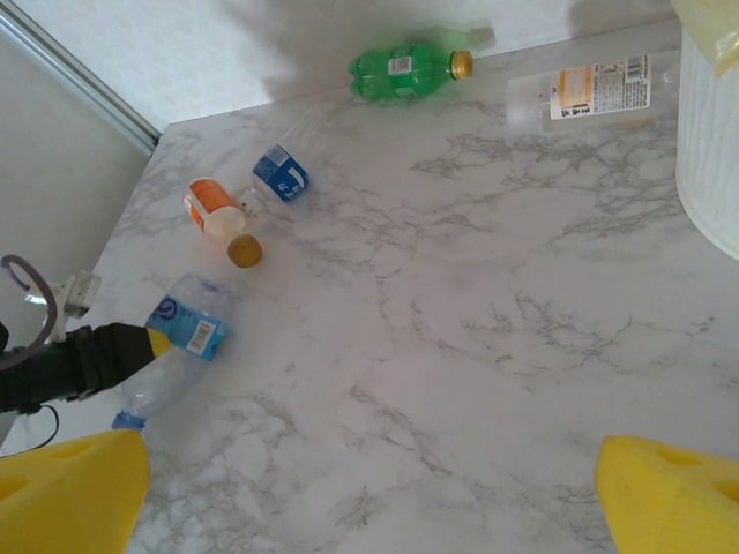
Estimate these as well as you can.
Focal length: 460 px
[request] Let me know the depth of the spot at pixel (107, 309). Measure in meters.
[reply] Around 0.686 m.
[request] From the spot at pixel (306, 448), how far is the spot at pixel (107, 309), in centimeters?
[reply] Around 43.3 cm.
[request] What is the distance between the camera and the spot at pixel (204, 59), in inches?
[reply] Around 27.3 in.
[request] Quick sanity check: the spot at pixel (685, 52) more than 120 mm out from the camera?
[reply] Yep.
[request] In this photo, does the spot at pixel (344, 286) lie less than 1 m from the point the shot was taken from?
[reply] Yep.
